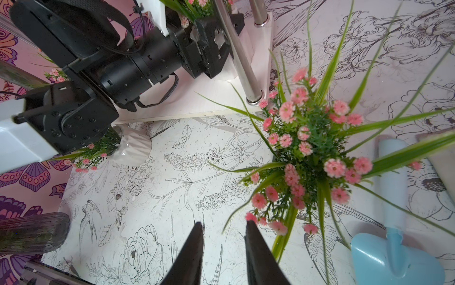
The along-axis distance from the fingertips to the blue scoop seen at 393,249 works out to 0.044 meters.
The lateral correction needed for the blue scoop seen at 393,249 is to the right.
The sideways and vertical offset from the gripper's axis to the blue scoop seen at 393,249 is 0.184 meters to the right and 0.088 meters down.
